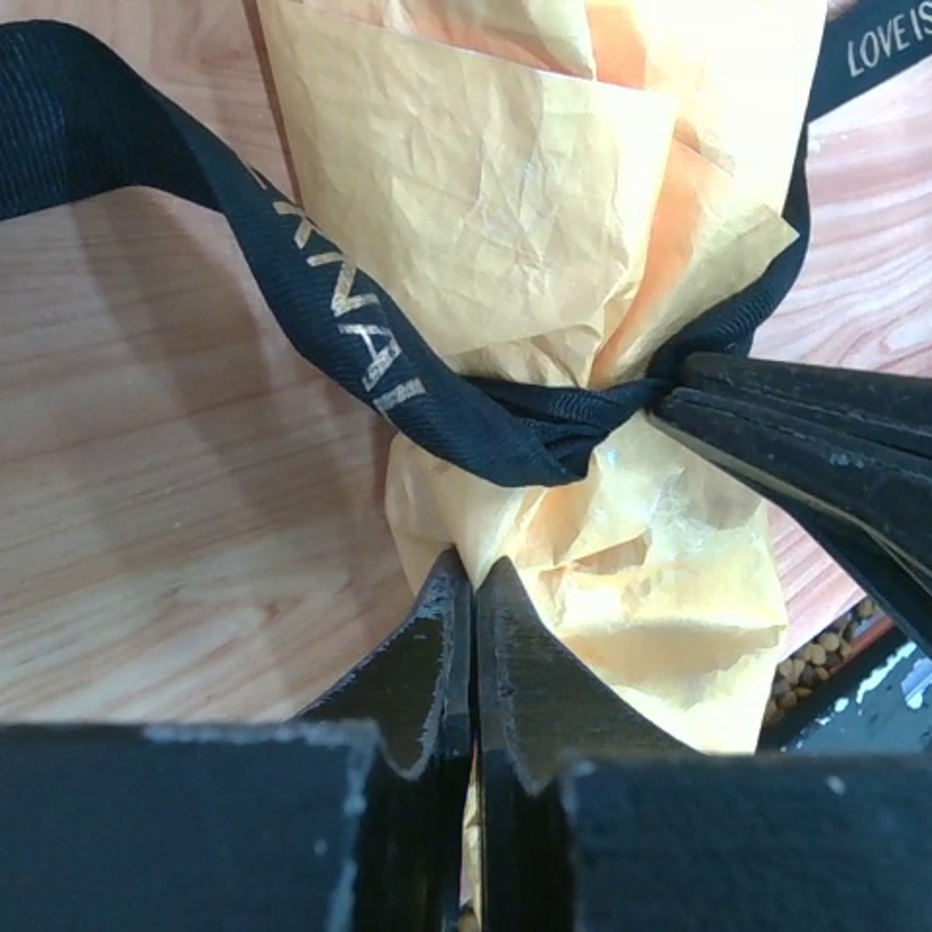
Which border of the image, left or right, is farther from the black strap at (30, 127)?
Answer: right
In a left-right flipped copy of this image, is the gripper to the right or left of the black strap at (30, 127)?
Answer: left
